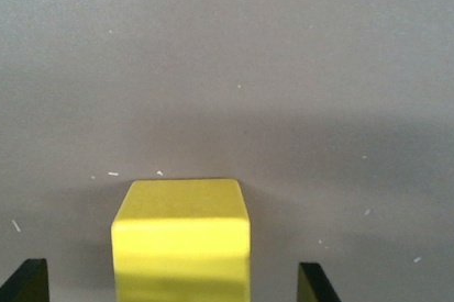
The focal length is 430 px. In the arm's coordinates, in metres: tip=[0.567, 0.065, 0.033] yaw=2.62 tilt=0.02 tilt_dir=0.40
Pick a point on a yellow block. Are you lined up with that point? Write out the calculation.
Yellow block: pixel (181, 260)
Spot straight below the gripper: (177, 272)
Offset right in the image ≈ 0.002 m
Offset up in the image ≈ 0.008 m
Image right, in the arm's axes = (cos(yaw), sin(yaw)) = (cos(2.62), sin(2.62)) = (-0.867, 0.498)
Image up, in the arm's axes = (-sin(yaw), cos(yaw)) = (-0.498, -0.867)
Move = offset right × image right + offset up × image up = 0.002 × (-0.867, 0.498) + 0.008 × (-0.498, -0.867) = (-0.006, -0.006) m
Goal = tip + move = (0.567, 0.065) + (-0.006, -0.006) = (0.561, 0.059) m
Distance to move = √((-0.006)² + (-0.006)²) = 0.008 m
Lined up (within 0.02 m)? 0.008 < 0.02, so yes
